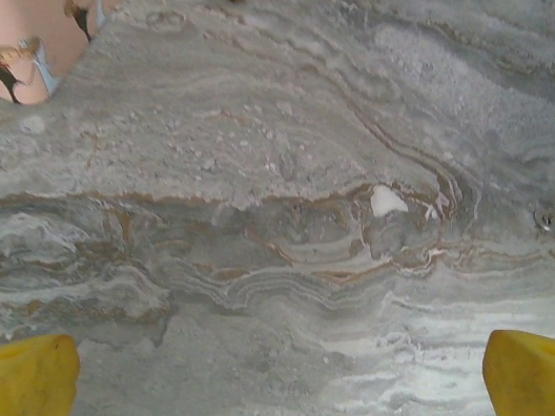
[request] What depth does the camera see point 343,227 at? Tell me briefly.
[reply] The camera sees point 343,227 at a depth of 8.3 inches.
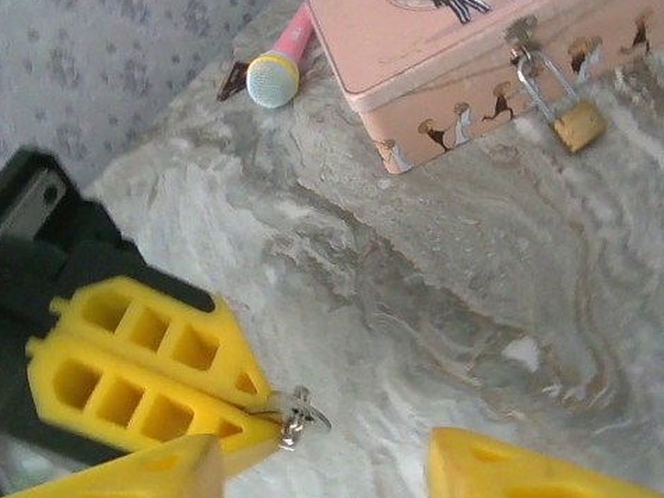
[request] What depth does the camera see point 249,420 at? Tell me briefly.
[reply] The camera sees point 249,420 at a depth of 5.3 inches.
